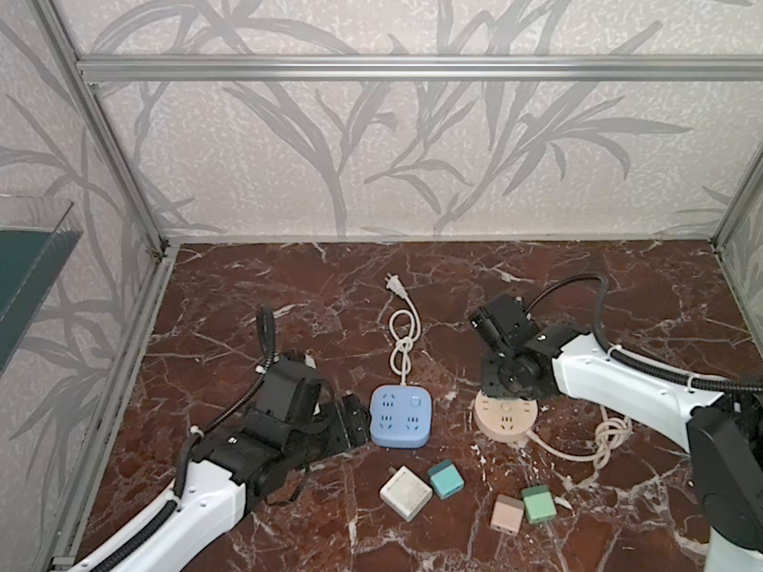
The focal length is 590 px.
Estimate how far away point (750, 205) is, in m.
1.171
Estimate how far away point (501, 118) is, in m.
1.072
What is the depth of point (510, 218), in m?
1.252
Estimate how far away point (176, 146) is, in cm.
110.3
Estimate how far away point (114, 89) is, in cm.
101.2
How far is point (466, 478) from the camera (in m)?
0.908
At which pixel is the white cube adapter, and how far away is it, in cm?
(406, 494), 86.7 cm
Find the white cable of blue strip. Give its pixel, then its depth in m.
(404, 326), 1.102 m
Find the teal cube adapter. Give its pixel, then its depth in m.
(448, 480), 0.893 m
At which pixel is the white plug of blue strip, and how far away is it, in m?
(393, 283), 1.144 m
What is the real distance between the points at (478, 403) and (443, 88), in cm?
53.9
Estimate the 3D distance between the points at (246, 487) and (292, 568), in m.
0.329
